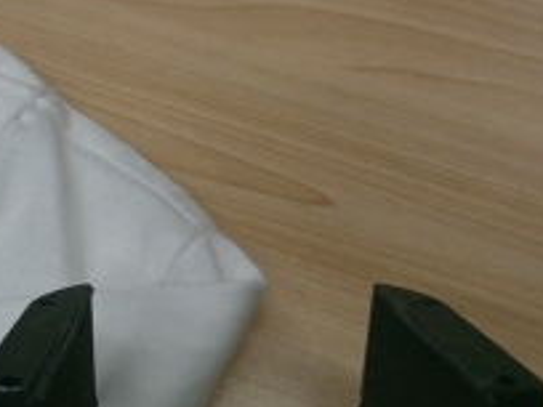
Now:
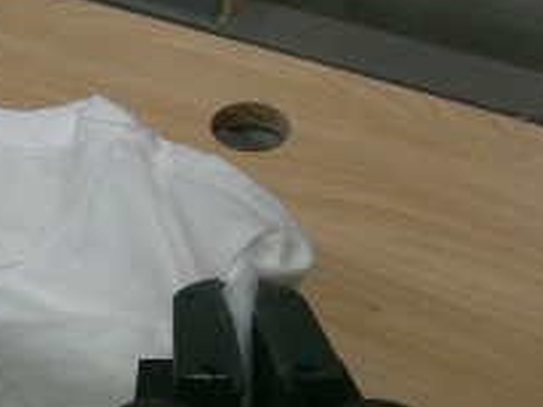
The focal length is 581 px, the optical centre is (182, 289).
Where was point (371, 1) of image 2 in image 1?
out of view
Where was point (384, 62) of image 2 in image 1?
out of view
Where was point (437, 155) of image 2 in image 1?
out of view
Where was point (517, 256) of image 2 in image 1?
out of view
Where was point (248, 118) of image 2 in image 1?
out of view
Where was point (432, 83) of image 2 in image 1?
out of view
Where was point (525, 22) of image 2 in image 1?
out of view
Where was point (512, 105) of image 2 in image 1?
out of view
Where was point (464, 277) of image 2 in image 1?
[484, 129]
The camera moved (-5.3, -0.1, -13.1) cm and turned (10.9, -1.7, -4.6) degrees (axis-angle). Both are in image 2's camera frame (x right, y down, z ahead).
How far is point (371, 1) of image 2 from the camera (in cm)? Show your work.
Match in image 1: out of view, so can't triangulate
Depth by eye ≈ 161.2 cm
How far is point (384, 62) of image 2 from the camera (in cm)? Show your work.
Match in image 1: out of view, so can't triangulate
Depth by eye ≈ 142.6 cm
